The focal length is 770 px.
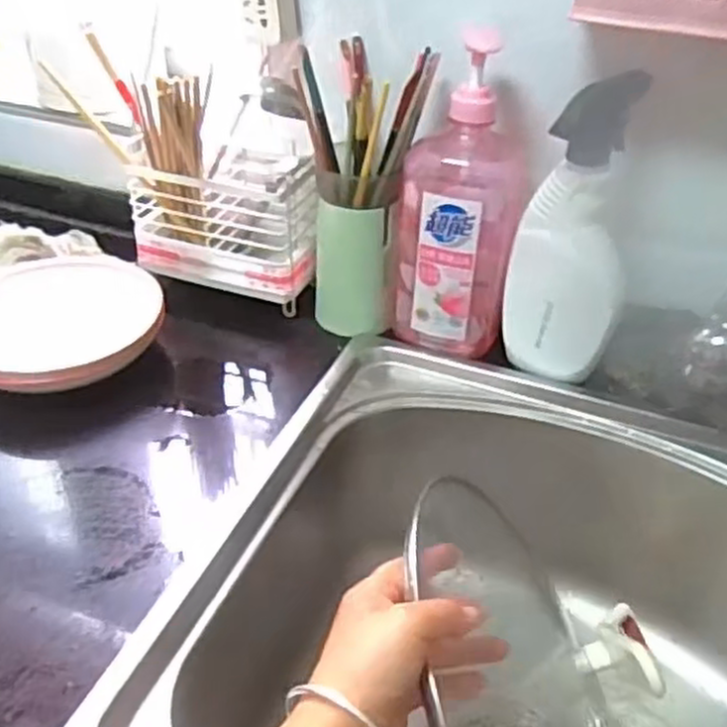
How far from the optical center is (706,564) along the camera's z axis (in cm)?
69.9

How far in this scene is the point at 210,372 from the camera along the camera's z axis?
782 millimetres

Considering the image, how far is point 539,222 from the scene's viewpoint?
59.0 centimetres

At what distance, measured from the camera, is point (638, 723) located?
2.058ft

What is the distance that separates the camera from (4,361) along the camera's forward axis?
0.610 meters

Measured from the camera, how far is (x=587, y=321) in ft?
2.003

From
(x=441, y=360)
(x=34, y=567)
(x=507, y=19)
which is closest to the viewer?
(x=34, y=567)

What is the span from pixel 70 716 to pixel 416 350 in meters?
0.389

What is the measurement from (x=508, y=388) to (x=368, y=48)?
305 millimetres

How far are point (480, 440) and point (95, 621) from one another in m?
0.329

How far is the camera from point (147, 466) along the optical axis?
57.1cm

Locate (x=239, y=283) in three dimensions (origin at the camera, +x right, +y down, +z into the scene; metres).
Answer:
(-0.112, -0.072, 0.698)

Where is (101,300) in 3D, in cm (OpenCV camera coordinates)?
(-22.1, -5.3, 65.2)

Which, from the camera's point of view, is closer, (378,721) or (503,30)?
(378,721)

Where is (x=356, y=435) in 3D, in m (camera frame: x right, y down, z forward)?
(-0.006, 0.058, 0.621)

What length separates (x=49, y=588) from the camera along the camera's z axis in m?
0.479

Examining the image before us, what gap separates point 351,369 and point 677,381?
26.1 cm

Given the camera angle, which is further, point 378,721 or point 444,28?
point 444,28

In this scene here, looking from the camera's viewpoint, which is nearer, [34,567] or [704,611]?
[34,567]

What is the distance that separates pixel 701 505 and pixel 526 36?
429 mm

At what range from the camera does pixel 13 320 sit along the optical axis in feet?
2.082

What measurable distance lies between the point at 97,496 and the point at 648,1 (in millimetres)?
491

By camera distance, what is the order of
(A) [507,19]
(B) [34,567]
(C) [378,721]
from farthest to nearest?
(A) [507,19], (B) [34,567], (C) [378,721]
